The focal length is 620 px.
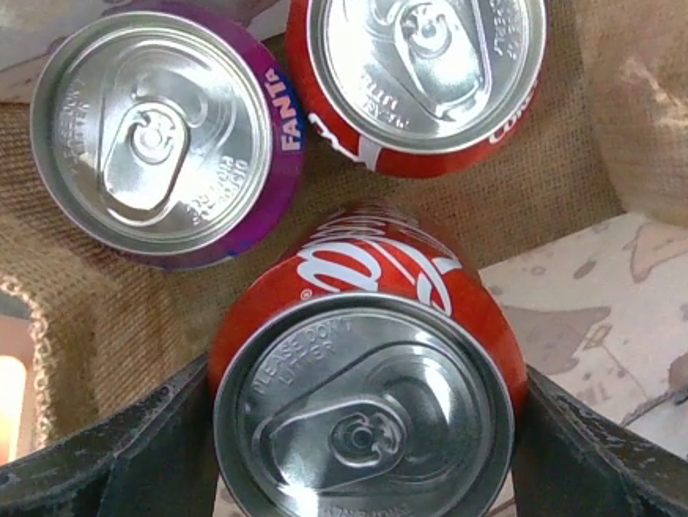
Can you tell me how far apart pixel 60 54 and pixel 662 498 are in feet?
0.461

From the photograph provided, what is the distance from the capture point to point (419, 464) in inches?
4.35

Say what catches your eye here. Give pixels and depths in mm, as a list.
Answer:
- purple Fanta can (156, 139): 141 mm
- red Coca-Cola can (364, 443): 109 mm

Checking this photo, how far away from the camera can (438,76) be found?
0.460 ft

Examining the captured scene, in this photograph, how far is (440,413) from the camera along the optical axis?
4.27 inches

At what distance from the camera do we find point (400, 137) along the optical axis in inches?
5.65

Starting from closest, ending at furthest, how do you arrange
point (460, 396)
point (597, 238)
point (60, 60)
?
point (460, 396) < point (60, 60) < point (597, 238)

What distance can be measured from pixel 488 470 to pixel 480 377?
0.061 feet

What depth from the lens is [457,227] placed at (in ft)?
0.847

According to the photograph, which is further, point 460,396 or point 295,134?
point 295,134

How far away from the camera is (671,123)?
13.6 centimetres

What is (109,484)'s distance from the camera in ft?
0.261

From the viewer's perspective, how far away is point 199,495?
119 mm

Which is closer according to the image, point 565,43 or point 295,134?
point 295,134

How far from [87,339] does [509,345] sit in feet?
0.288

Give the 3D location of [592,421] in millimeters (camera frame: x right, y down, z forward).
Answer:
(42, 28, 102)

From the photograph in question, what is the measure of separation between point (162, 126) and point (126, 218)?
0.074 ft

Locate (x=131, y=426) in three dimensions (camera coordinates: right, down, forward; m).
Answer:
(-0.033, 0.026, 0.098)
